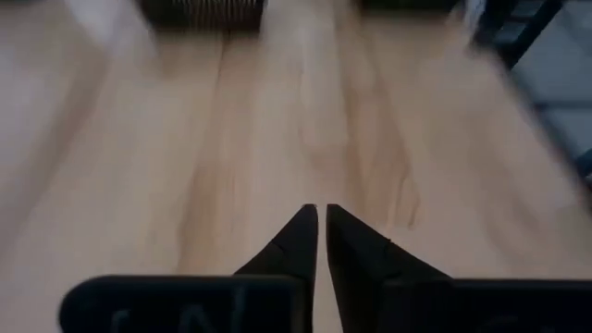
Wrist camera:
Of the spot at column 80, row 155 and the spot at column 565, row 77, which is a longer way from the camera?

spot at column 565, row 77

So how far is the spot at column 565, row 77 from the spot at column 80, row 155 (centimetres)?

236

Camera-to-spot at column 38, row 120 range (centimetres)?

26

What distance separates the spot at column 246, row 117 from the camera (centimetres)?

28

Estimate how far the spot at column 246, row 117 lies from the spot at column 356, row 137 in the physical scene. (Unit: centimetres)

10

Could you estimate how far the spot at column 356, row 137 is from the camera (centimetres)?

28

